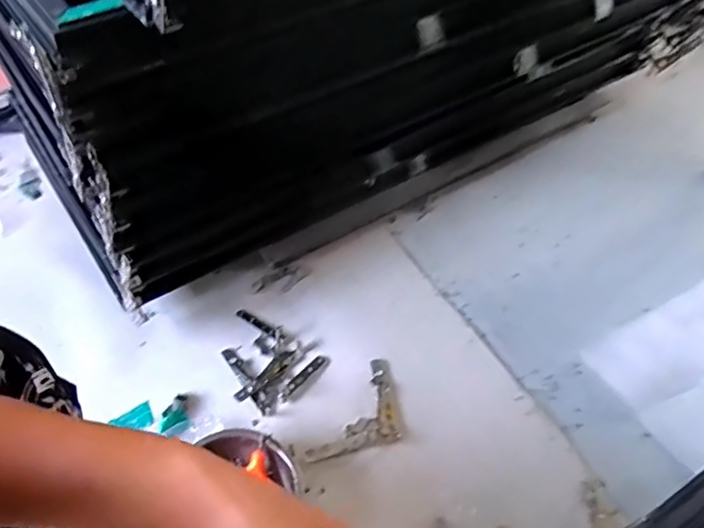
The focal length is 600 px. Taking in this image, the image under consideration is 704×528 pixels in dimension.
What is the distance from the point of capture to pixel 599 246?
1.277 meters

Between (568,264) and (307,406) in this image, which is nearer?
(307,406)

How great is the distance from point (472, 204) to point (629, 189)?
347 mm

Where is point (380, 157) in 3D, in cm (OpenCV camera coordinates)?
(5.2, -19.9, 113.8)

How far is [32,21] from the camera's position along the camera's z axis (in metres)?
1.079

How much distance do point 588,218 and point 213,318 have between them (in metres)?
0.810

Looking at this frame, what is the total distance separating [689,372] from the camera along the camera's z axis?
109.9 centimetres

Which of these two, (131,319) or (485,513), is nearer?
(485,513)

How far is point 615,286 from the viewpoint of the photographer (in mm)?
1212

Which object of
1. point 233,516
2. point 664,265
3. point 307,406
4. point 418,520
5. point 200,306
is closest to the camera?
point 233,516

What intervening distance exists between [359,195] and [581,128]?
2.034 feet

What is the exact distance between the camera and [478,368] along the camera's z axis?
1.058m

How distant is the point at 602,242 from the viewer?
1.283 m

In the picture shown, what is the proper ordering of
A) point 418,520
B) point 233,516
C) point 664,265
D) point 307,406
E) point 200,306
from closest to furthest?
point 233,516, point 418,520, point 307,406, point 200,306, point 664,265

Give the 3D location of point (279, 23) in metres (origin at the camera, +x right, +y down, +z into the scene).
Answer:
(-0.096, -0.316, 0.784)

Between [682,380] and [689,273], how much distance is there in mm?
243

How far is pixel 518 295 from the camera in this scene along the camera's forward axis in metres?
1.185

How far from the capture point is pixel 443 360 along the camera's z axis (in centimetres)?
105.9

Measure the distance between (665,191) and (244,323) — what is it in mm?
960

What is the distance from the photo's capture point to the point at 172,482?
0.321 m

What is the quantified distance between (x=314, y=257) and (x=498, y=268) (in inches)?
14.23

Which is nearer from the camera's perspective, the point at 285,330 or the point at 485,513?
the point at 485,513

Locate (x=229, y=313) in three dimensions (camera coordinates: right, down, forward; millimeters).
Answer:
(-227, 92, 1100)
